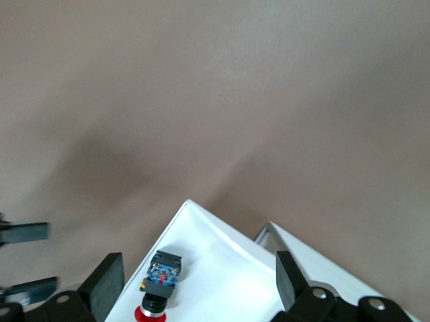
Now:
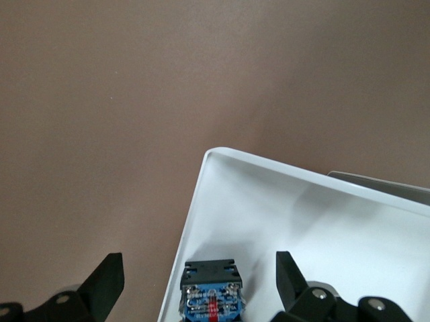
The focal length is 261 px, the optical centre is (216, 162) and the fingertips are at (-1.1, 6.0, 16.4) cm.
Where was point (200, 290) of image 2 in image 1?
[159, 266]
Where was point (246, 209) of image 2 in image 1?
[196, 233]
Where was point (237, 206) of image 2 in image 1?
[193, 230]
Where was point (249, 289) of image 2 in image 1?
[185, 273]
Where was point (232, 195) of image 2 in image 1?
[192, 227]
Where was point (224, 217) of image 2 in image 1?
[184, 235]
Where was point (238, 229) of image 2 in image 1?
[190, 243]
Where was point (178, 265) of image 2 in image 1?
[152, 251]
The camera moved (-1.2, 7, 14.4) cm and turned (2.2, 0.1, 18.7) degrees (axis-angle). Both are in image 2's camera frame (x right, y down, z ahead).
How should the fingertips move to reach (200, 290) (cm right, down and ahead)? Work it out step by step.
Same point in image 1: (159, 266)
Lens distortion: small
With the camera's turn undone = (159, 266) rotated by (-2.2, -0.1, -18.7) degrees = (196, 291)
Disparity in x = 196 - 200 = -4 px, too small to triangulate
Depth ≈ 14.0 cm
Right of the camera = (x - centre x) * depth / focal length = (200 - 216) * 14.0 / 261 = -0.9 cm
Down from the camera = (y - centre y) * depth / focal length = (290 - 162) * 14.0 / 261 = 6.9 cm
Offset = (right, down, depth) - fingertips = (-0.9, 6.9, 14.0) - (-1.1, 6.0, 16.4) = (0.2, 0.9, -2.4) cm
Between the fingers? yes
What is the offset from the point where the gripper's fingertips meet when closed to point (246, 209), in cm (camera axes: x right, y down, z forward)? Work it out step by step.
Same point in image 1: (196, 233)
Lens distortion: small
With the camera's turn undone = (196, 233) rotated by (-2.2, -0.1, -18.7) degrees = (221, 246)
Disparity in y = 246 - 209 = 37 px
Pixels from centre = 246 - 162 = 84 px
Depth = (focal length * move down - pixels from centre * move ahead) / disparity = (261 * 7 - 84 * 14.4) / 37 = (1827 - 1209.6) / 37 = 617.4 / 37 = 16.7 cm
Right of the camera = (x - centre x) * depth / focal length = (246 - 216) * 16.7 / 261 = 1.9 cm
Down from the camera = (y - centre y) * depth / focal length = (209 - 162) * 16.7 / 261 = 3.0 cm
Offset = (right, down, depth) - fingertips = (1.9, 3.0, 16.7) - (-1.1, 6.0, 16.4) = (3.0, -3.0, 0.3) cm
Between the fingers? no
